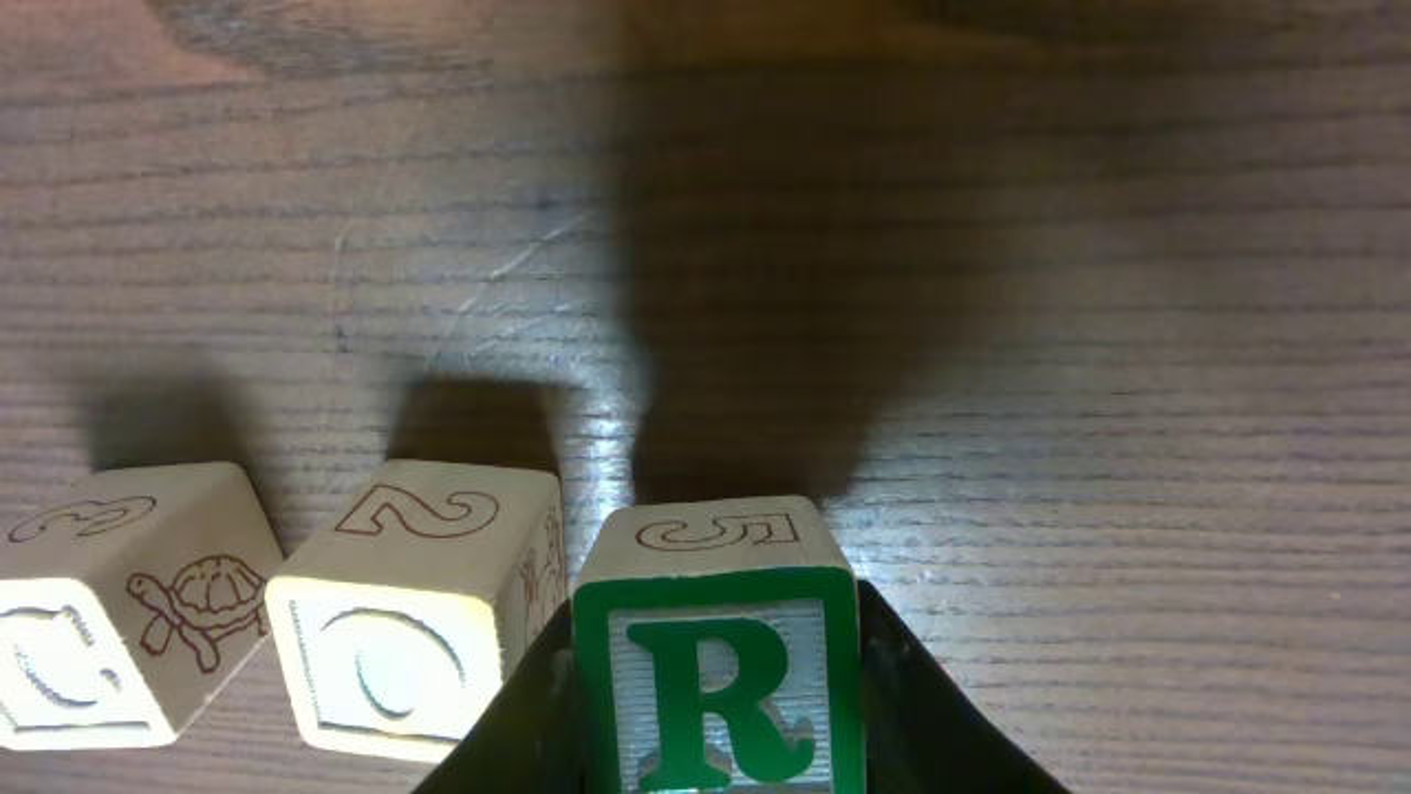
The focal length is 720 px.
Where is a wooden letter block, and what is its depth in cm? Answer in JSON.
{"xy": [139, 563], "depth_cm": 9.6}
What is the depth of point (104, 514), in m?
0.103
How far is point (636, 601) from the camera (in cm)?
7.7
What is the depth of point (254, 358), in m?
0.109
